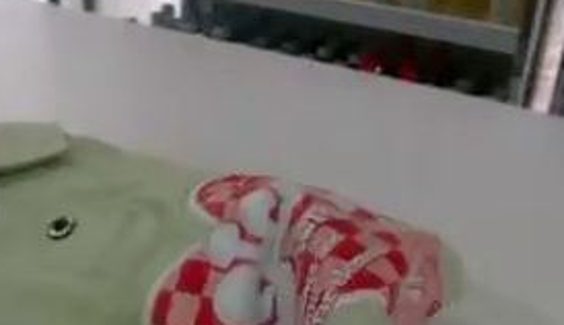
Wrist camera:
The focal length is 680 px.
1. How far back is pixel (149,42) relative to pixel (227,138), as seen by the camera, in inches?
7.5
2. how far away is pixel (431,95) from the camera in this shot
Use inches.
22.9
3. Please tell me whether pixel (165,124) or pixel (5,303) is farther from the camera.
pixel (165,124)
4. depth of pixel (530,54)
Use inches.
36.9
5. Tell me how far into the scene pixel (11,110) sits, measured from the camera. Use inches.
21.2
